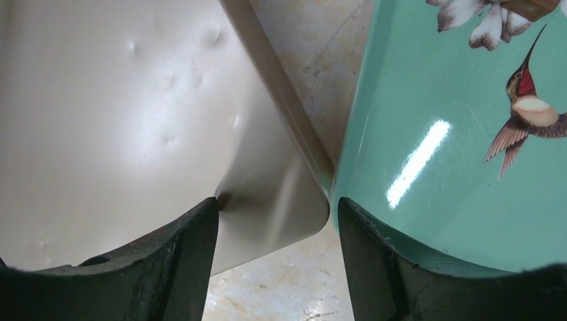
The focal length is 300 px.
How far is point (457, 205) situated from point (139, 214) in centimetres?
19.5

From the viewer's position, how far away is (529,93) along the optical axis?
16.5 centimetres

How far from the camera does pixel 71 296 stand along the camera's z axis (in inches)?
1.88

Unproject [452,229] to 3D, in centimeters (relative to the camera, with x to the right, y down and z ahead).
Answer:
(11.3, 4.6, 19.6)

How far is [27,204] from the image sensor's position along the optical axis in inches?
6.87

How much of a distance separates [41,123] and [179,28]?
9.7 cm

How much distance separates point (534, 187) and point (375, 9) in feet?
0.475

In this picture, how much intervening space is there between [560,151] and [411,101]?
9.0cm

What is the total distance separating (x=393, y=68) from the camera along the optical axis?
17.7 centimetres

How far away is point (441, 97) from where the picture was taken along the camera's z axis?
0.176m

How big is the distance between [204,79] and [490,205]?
0.188 m

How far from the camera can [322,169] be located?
0.610 feet

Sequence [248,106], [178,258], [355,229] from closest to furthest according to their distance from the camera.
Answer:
[178,258] → [355,229] → [248,106]

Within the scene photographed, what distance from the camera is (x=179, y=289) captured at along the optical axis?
9.1cm

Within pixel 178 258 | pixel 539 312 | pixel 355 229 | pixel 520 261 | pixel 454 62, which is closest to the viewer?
pixel 539 312

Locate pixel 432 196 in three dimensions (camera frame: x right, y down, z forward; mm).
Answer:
(97, 24, 193)

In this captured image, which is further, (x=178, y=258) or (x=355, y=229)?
(x=355, y=229)

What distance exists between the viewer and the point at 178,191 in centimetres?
15.5

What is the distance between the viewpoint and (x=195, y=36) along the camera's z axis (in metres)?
0.133

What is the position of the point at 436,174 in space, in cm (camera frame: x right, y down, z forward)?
(9.8, 0.9, 18.8)

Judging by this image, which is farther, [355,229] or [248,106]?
[248,106]

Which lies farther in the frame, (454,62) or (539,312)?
(454,62)

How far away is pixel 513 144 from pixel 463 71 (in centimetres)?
5.4
